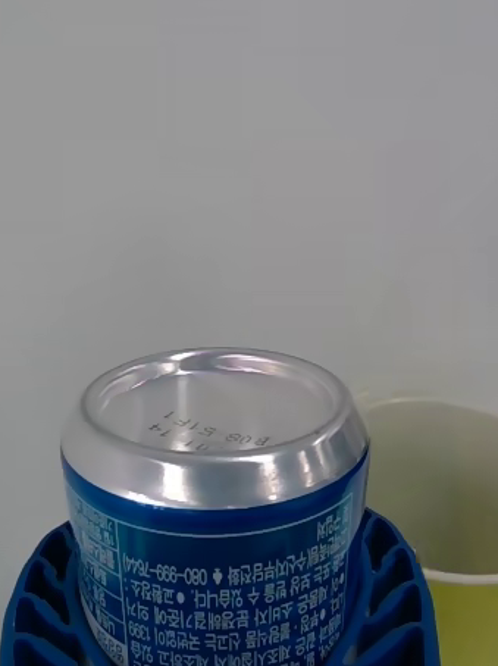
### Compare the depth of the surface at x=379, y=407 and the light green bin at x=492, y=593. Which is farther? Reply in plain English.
Comparing the surface at x=379, y=407 with the light green bin at x=492, y=593, the object at greater depth is the surface at x=379, y=407.

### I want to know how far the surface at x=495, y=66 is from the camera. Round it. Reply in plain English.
Relative to the camera, the surface at x=495, y=66 sits at a depth of 52 cm.

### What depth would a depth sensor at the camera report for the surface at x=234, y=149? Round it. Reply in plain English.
The surface at x=234, y=149 has a depth from the camera of 39 cm.

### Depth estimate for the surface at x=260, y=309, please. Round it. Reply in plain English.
Seen from the camera, the surface at x=260, y=309 lies at a depth of 44 cm.

